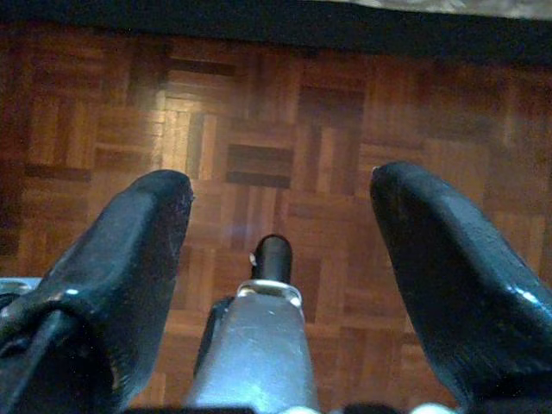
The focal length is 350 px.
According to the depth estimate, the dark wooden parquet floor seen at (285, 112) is 67 centimeters from the camera.
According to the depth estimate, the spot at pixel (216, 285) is 68 centimeters from the camera.
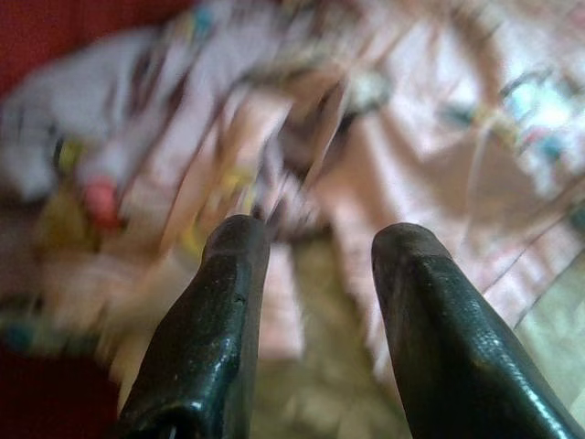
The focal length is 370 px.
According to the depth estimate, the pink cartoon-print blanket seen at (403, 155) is 35 centimeters from the camera.
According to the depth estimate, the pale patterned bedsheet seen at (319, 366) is 31 centimeters from the camera.
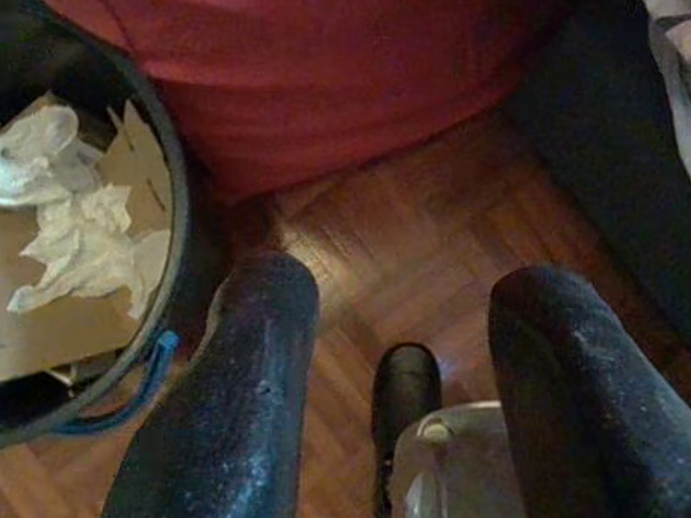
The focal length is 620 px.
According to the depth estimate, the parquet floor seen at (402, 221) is 65 centimeters from the camera.
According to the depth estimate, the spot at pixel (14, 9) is 40 centimeters from the camera.
